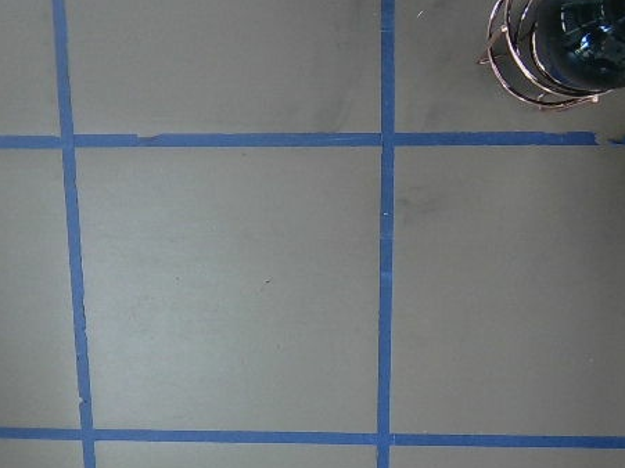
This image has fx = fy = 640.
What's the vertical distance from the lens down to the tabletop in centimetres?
49 cm
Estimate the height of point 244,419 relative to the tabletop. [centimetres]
0 cm
